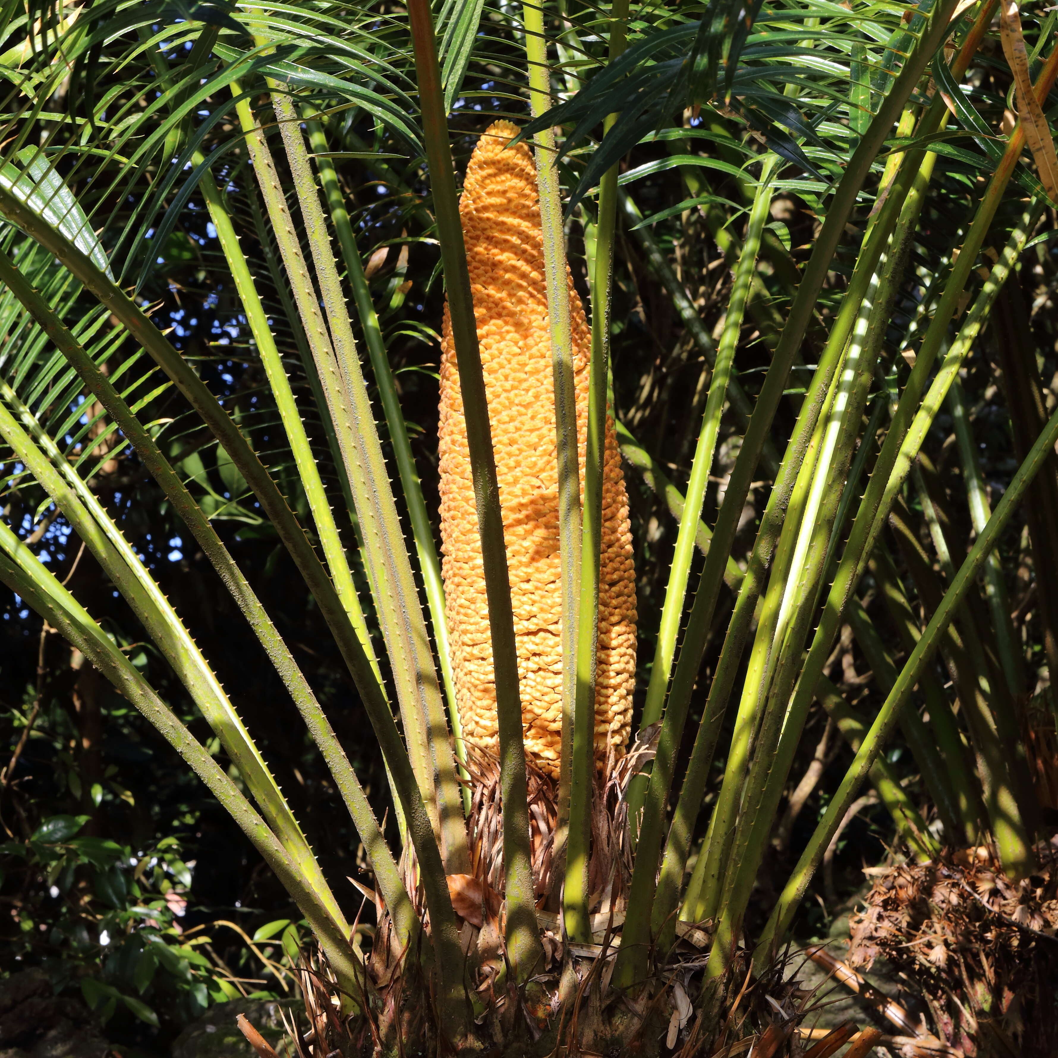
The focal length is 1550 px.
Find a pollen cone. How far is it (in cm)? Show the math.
Pixel: (524, 476)
Endpoints: (497, 122), (555, 772)
Span in the image = √((555 - 497)² + (772 - 122)²) = 653 px
Actual span ≈ 50.0 cm
Depth = focal length · actual span / span in the image = 1550 · 50.0 / 653 = 118.7 cm
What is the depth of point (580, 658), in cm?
107.5
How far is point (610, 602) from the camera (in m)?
1.182
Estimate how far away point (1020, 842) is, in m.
1.398
